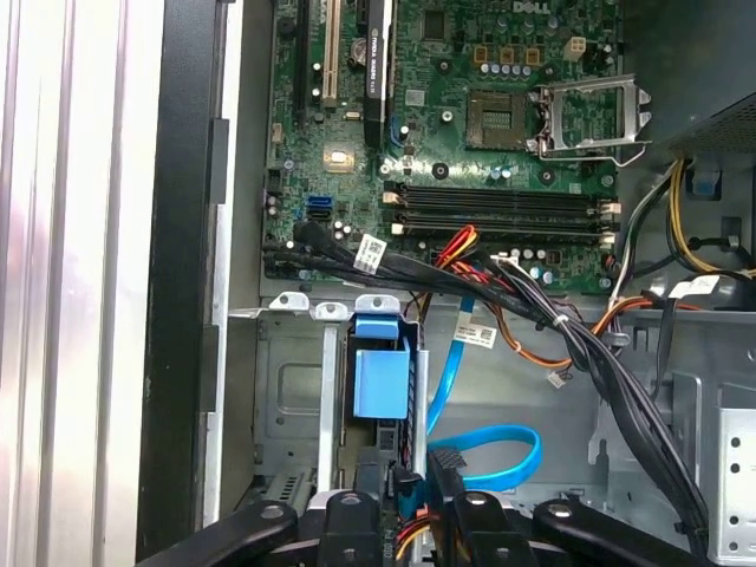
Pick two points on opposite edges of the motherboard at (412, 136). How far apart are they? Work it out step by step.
True span ≈ 23.8 cm
Edges: (270, 128), (615, 148)
Span in the image = √((615 - 270)² + (148 - 128)²) = 346 px
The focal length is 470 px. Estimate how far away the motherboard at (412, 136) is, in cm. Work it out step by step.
Distance from the camera = focal length × true span / span in the image = 470 × 23.8 / 346 = 32.3 cm
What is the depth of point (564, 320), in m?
0.259
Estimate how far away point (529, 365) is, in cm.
34.1
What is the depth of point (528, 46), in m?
0.330
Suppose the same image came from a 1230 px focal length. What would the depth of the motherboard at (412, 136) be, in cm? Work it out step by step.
Distance from the camera = focal length × true span / span in the image = 1230 × 23.8 / 346 = 84.6 cm
